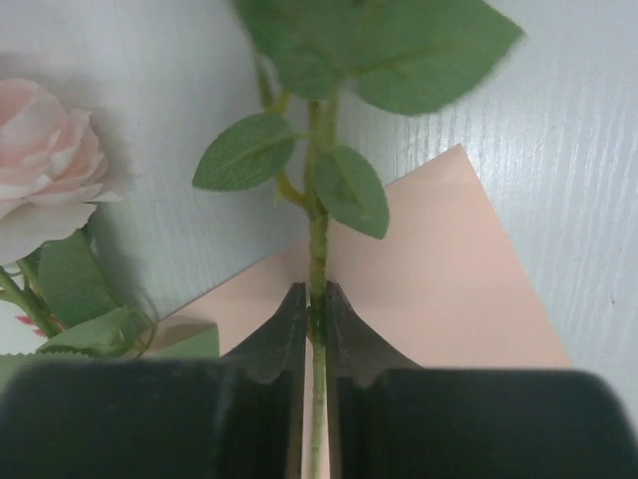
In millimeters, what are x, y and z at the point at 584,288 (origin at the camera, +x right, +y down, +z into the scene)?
(96, 16, 139)

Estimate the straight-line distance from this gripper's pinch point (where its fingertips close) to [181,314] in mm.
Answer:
55

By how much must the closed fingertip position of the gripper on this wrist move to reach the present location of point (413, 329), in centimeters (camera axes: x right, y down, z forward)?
(3.7, 1.5, 0.0)

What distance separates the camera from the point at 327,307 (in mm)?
115

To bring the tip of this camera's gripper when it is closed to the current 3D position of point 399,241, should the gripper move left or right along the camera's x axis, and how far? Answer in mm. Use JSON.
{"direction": "right", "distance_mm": 29}

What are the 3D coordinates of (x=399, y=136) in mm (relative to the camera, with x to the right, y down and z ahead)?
(25, -34, 123)

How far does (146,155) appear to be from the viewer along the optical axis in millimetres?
132

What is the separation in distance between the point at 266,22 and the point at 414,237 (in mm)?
80

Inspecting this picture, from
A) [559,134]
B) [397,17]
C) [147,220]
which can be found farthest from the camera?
[147,220]

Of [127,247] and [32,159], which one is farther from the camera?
[127,247]

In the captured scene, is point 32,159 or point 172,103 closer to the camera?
point 32,159

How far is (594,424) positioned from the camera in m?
0.030

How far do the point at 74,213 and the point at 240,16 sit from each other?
0.227 ft

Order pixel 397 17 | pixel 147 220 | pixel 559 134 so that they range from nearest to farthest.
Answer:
pixel 397 17 → pixel 559 134 → pixel 147 220

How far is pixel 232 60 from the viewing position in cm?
11.9

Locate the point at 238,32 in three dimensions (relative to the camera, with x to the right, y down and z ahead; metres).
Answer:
(-0.024, -0.063, 0.116)

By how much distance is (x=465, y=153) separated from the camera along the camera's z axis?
0.406ft

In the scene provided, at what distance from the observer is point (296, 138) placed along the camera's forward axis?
11.6 centimetres

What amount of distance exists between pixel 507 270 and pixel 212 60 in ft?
0.398

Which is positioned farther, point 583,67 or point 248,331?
point 248,331

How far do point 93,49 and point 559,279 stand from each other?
0.175 metres

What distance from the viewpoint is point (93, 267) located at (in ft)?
0.423

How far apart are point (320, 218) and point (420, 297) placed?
0.050 m

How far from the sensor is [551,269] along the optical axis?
0.137 meters

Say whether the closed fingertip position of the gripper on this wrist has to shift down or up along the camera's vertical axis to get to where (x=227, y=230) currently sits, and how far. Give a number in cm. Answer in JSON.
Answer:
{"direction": "up", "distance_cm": 2.3}

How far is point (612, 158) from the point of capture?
0.403ft

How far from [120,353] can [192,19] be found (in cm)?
11.2
